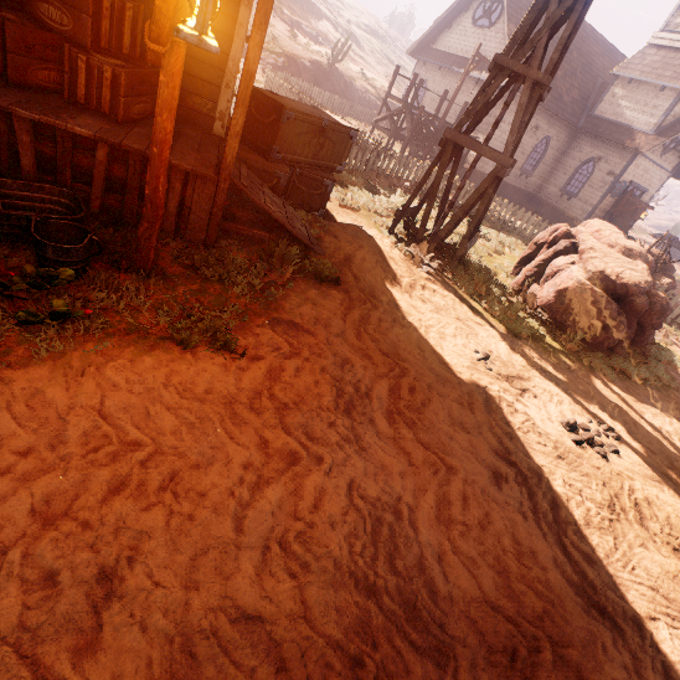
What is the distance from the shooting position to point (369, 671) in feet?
7.43

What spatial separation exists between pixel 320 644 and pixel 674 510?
4.89 metres

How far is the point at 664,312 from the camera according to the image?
8.33 m

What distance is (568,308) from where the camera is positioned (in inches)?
316

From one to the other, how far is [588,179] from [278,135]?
74.7 feet

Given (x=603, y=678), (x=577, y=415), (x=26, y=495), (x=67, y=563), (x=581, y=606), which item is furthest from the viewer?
(x=577, y=415)

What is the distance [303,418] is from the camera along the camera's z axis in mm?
3623

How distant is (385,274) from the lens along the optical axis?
22.1 feet

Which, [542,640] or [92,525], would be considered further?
[542,640]

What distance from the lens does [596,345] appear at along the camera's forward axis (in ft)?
26.8

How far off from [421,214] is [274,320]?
930 cm

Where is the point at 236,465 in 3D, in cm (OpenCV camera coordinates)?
(-77, 93, 295)

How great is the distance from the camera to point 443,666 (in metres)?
2.46

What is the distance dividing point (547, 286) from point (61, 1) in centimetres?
894

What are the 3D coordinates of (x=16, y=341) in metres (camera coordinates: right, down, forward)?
(-2.49, 0.01, 3.04)

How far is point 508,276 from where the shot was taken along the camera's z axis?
33.4 feet

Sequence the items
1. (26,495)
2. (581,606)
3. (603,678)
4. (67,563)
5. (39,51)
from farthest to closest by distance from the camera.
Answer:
(39,51) > (581,606) > (603,678) > (26,495) > (67,563)

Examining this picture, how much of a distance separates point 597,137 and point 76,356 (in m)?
27.0

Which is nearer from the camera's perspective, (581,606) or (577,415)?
(581,606)

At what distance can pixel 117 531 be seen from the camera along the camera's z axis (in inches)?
91.7

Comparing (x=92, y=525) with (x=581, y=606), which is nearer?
(x=92, y=525)

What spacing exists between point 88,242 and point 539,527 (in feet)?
16.4

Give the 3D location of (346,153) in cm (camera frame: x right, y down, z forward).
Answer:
(13, -381, 805)
